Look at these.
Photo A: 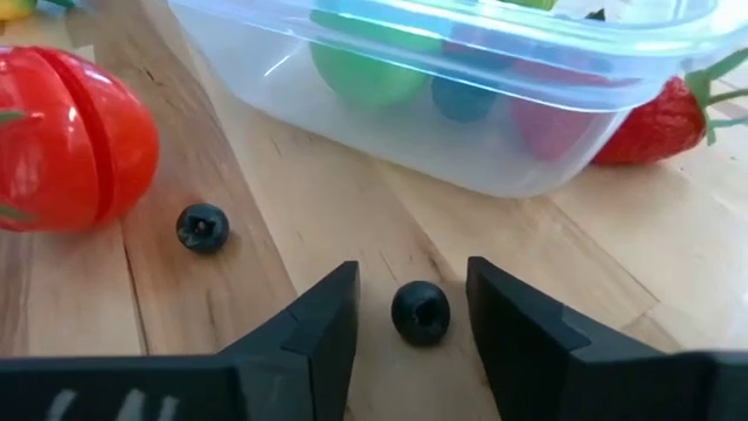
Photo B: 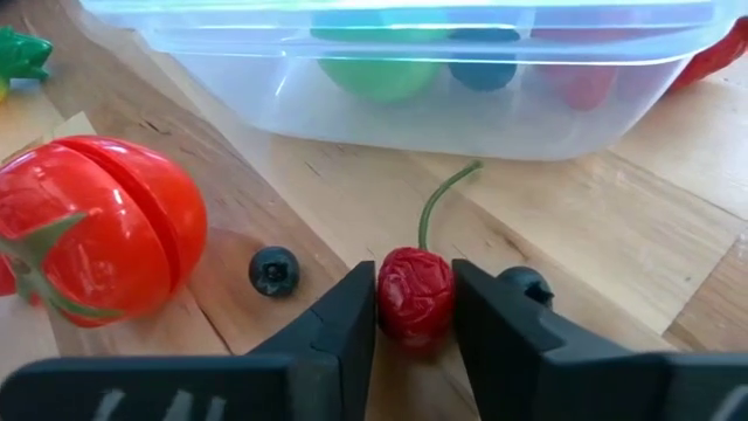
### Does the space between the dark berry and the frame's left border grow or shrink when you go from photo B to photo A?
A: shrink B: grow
B

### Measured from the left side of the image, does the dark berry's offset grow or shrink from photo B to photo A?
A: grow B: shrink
A

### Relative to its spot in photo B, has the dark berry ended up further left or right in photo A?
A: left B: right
B

